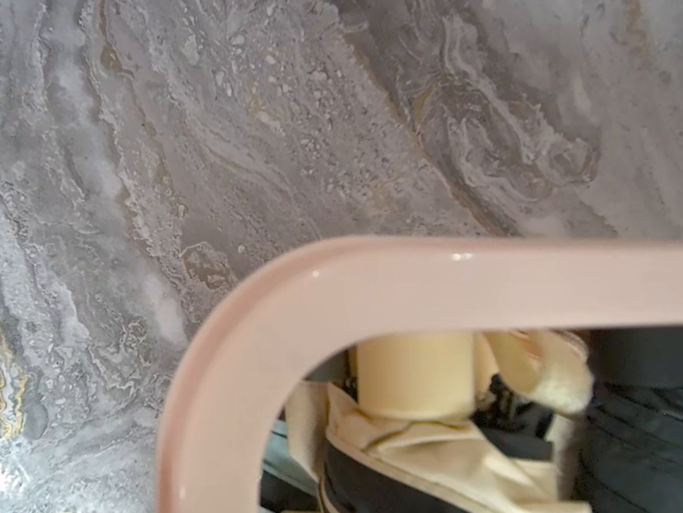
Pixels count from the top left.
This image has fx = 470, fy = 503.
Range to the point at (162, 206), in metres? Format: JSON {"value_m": 0.191}
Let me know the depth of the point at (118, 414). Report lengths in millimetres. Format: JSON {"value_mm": 181}
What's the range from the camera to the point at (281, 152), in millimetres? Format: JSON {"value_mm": 213}
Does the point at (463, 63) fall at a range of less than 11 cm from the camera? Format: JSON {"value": false}
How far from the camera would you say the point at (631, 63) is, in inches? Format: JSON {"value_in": 11.4}
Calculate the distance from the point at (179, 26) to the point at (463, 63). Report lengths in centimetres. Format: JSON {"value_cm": 13.0}
